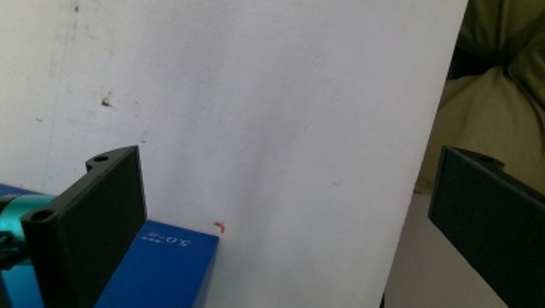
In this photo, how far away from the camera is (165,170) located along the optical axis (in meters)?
0.261

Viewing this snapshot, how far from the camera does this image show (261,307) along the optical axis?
0.275m

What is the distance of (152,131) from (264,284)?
0.157 meters

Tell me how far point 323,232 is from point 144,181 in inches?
5.97

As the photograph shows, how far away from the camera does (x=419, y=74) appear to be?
25.6 cm

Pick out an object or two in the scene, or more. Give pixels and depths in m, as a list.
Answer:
- white sheet [255, 123]: 0.258 m

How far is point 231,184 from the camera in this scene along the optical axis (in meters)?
0.263

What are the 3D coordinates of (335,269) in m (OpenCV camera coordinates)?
(0.052, 0.096, 0.272)

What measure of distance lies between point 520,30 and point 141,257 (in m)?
0.478

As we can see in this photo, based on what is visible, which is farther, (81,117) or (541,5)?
(541,5)

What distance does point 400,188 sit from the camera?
0.871 ft

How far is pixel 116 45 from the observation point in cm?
25.0

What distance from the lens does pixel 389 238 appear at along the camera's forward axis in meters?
0.270

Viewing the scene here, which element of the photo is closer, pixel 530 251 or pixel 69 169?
pixel 530 251

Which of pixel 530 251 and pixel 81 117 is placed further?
pixel 81 117

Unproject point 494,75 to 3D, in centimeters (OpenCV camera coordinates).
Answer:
(27.6, -9.7, 41.6)

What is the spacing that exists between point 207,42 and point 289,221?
6.14 inches

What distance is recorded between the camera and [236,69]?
254 mm
